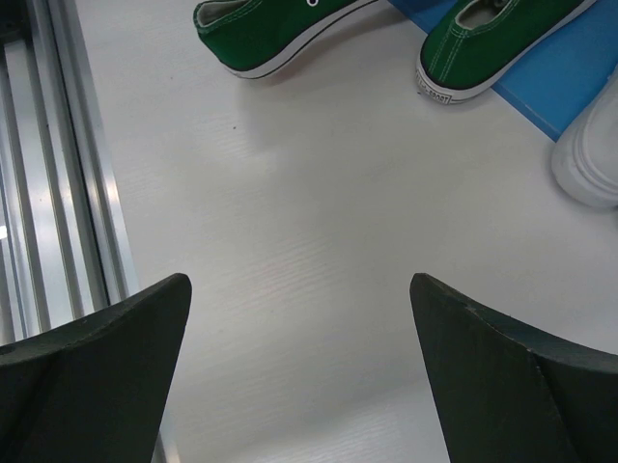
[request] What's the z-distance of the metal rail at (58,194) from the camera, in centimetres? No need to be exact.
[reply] 34
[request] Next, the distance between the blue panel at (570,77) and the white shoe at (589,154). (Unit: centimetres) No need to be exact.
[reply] 10
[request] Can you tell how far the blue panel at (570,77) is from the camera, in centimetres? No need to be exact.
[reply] 33
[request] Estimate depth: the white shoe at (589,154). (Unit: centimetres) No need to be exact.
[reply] 28
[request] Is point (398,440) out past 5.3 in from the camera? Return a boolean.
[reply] true
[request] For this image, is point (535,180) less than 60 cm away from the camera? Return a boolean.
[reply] true
